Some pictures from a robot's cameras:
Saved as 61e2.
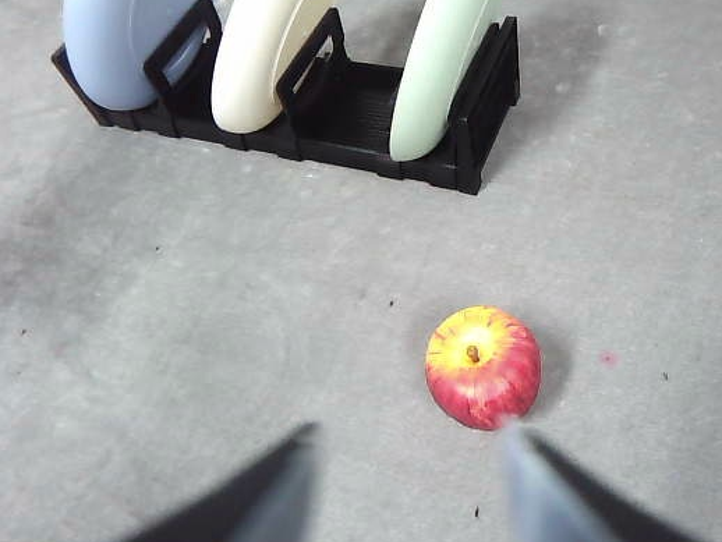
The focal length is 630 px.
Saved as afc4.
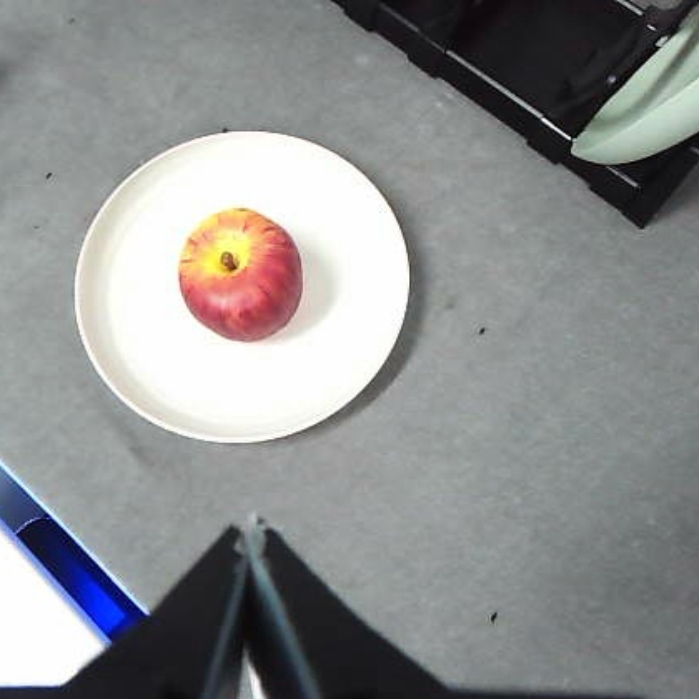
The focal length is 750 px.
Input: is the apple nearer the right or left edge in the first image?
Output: right
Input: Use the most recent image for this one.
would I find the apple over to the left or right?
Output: left
